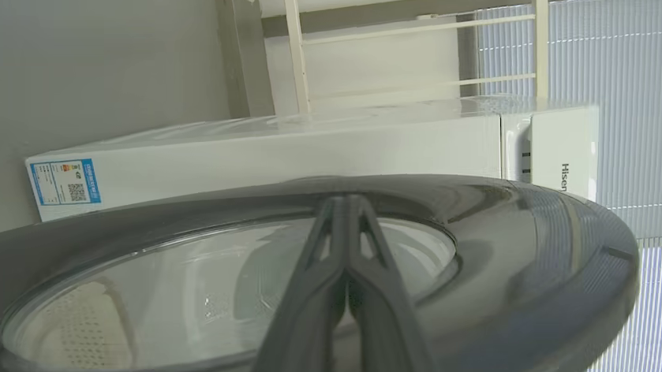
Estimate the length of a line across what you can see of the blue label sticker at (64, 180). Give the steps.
True size: about 6.4 cm
Endpoints: (63, 161), (67, 204)
Size in pixels = sqrt((67 - 63)^2 + (204 - 161)^2) = 43 px
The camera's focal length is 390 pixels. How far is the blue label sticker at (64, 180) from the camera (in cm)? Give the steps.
Distance = focal length * true size / size in pixels = 390 * 6.4 / 43 = 58.0 cm
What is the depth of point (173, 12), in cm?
87.0
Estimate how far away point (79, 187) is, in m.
0.54
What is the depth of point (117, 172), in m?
0.52
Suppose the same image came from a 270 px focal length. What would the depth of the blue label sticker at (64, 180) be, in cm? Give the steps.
Distance = focal length * true size / size in pixels = 270 * 6.4 / 43 = 40.2 cm
